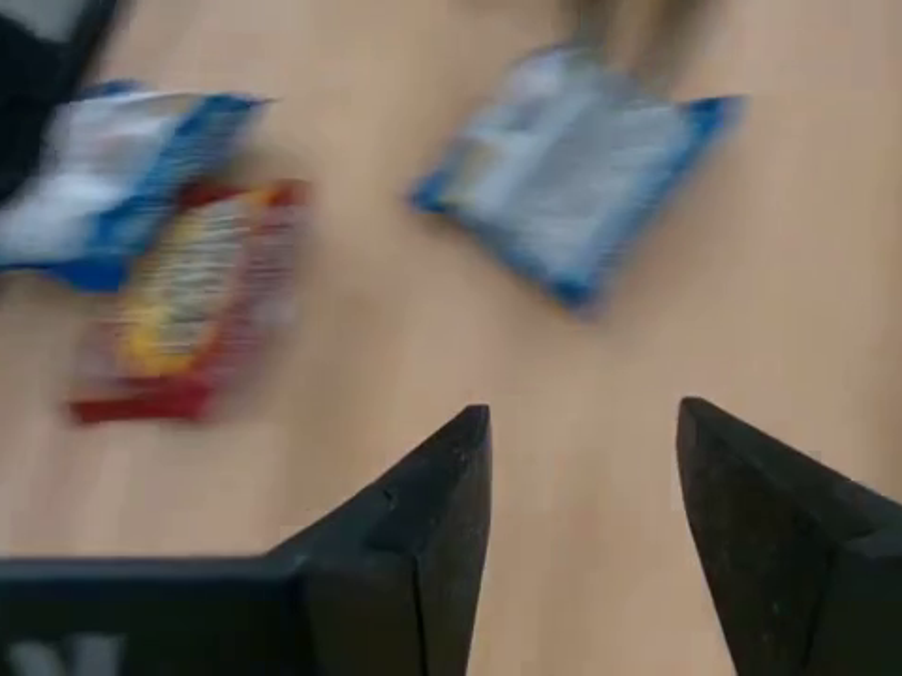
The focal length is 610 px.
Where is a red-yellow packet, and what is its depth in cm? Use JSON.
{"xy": [188, 325], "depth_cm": 26.1}
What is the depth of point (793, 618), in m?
0.069
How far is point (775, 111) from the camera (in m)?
0.339
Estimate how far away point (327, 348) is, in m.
0.313
